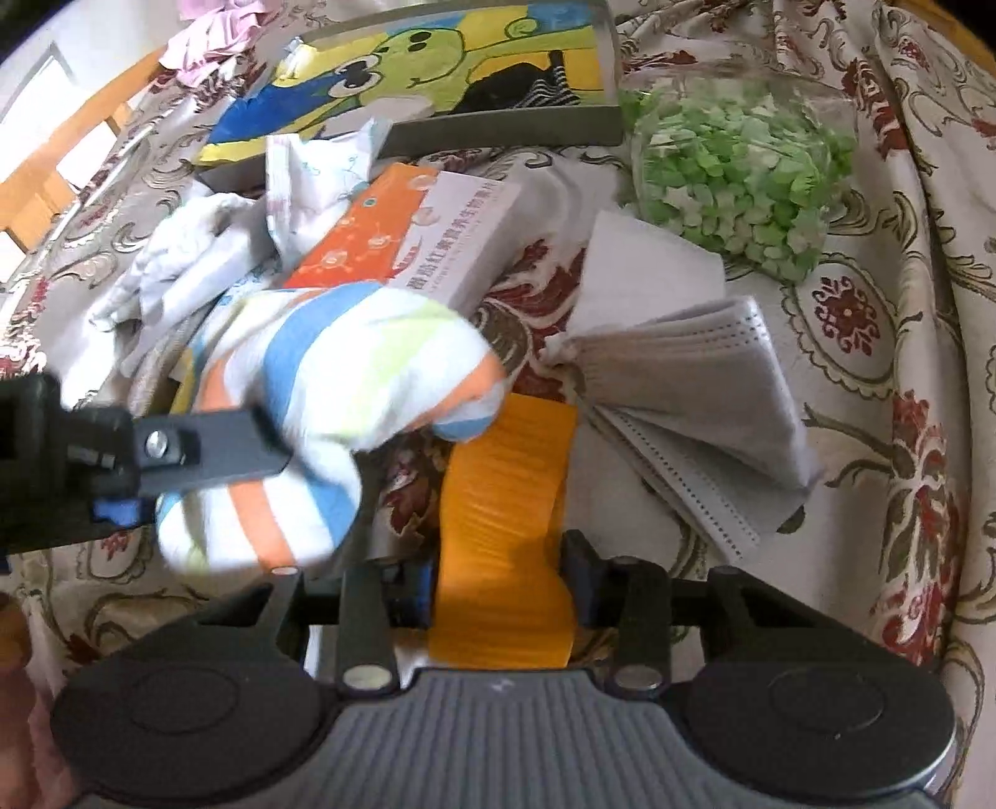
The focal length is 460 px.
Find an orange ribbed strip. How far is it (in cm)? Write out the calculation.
Location: (498, 529)
Endpoints: (440, 532), (561, 532)
Apparent span = 561 - 440 = 121 px
Physical span ≈ 3.4 cm
Depth = focal length · physical span / apparent span = 460 · 3.4 / 121 = 12.9 cm
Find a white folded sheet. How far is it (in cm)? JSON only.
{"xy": [648, 274], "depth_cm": 17.9}
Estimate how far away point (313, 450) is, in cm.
11.1
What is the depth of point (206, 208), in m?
0.193
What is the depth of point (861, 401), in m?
0.148
